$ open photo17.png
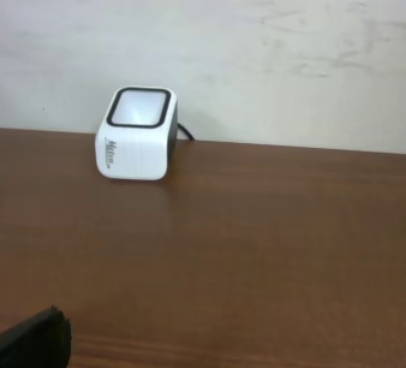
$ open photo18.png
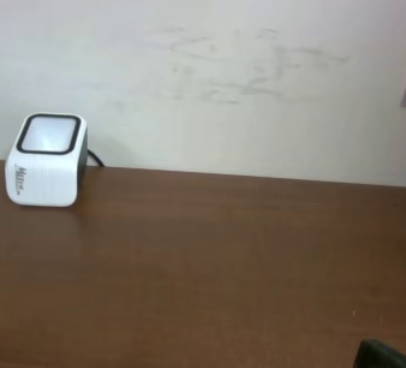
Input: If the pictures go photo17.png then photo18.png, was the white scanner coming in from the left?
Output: No
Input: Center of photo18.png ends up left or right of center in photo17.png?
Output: Right
